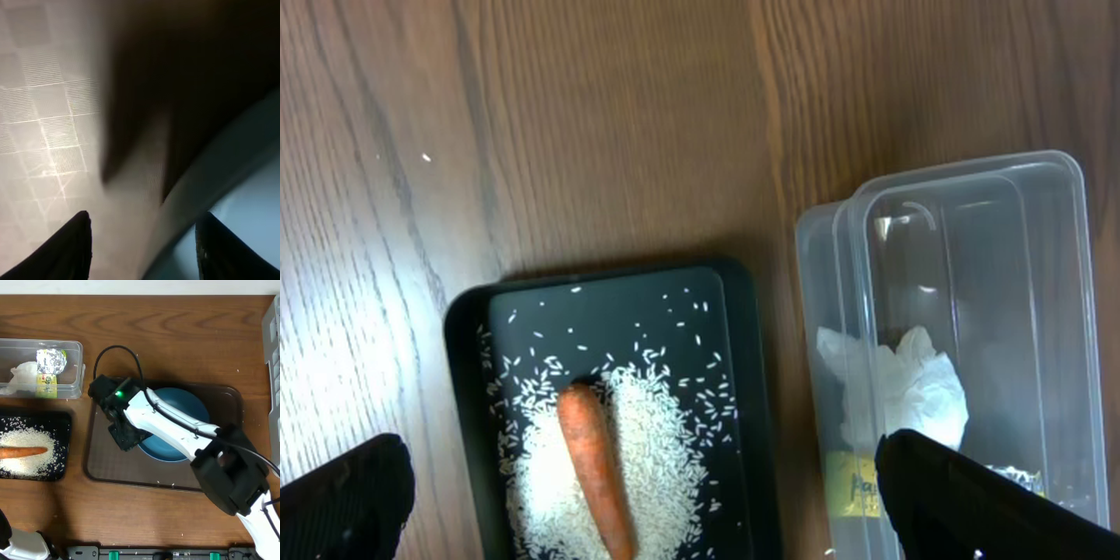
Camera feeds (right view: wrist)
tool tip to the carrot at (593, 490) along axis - 16 cm
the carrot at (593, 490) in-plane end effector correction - 3 cm to the left, then 19 cm down
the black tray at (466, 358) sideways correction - 11 cm to the left
